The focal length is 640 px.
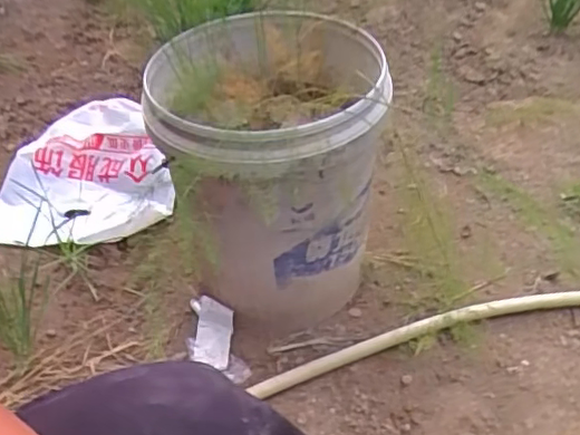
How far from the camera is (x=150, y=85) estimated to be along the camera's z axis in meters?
0.868

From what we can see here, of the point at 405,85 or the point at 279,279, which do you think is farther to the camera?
the point at 405,85

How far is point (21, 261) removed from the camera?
108.3 centimetres

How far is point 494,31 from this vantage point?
140.9 centimetres

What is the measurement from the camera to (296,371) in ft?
2.856

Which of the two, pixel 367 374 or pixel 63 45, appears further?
pixel 63 45

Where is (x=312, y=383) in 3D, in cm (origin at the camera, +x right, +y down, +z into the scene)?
(3.2, 22.9, 86.9)

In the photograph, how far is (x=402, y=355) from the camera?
89.9 centimetres

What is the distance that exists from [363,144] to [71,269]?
22.07 inches

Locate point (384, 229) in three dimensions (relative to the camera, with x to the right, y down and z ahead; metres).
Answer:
(0.160, 0.020, 1.083)

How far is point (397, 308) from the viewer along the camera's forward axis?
0.954 m

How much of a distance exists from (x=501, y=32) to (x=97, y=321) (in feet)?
3.394

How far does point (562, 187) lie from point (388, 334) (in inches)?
17.74

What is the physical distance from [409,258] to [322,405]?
28.7 cm

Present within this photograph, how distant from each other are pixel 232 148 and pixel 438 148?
611 mm

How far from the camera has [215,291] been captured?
0.925 meters

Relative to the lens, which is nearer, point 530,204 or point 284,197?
point 284,197

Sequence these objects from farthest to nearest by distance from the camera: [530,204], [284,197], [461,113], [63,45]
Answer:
[63,45] > [461,113] > [530,204] > [284,197]

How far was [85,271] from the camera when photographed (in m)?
1.037

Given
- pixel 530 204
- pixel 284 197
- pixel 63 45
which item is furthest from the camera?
pixel 63 45

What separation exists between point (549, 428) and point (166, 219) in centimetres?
66.6

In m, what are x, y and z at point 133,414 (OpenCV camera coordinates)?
(-0.079, 0.100, 0.316)

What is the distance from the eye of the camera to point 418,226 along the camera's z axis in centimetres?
104.0
